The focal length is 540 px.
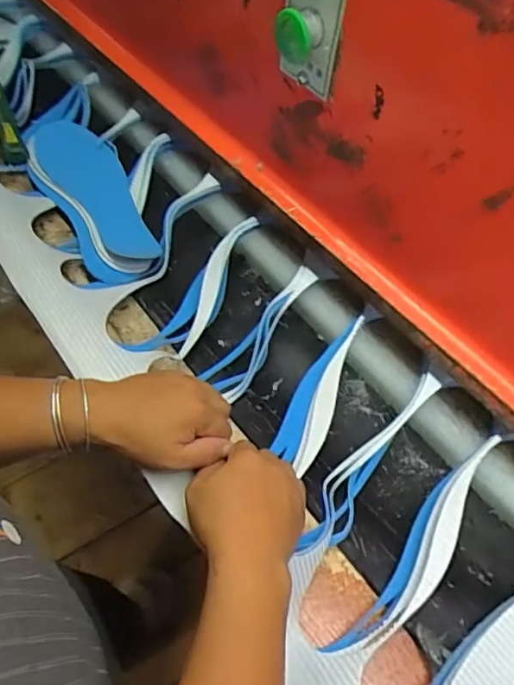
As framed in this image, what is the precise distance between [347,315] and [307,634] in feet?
1.05

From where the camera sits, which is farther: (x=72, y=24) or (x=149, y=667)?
(x=149, y=667)

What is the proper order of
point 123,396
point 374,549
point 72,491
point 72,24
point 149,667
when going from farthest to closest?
point 72,491 > point 149,667 > point 72,24 > point 374,549 > point 123,396

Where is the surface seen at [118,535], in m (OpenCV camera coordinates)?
(-0.327, 0.457, 1.261)

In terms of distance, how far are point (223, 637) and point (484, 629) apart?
0.778 feet

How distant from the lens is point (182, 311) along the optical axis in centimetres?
58.1

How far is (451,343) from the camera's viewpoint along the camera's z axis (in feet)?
1.64

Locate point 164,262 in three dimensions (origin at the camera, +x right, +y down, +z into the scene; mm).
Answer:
(-107, -93, 620)

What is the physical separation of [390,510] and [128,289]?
1.150 feet

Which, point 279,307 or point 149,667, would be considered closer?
point 279,307

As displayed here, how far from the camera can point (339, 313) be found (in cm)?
60.7

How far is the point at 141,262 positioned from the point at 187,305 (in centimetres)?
7.9

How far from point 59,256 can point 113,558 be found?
89.5 centimetres

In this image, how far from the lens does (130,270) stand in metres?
0.61

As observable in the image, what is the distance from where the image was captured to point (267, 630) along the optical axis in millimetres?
337

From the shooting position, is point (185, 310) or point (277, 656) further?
point (185, 310)

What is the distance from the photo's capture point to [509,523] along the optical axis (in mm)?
509

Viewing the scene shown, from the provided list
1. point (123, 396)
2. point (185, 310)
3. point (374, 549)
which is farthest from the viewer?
point (185, 310)

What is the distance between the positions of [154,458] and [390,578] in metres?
0.23

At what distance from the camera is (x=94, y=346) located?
1.696 feet

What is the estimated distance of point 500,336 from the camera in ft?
1.98

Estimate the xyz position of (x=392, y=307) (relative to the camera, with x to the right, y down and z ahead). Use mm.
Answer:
(131, -33, 524)

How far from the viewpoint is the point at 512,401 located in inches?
18.74
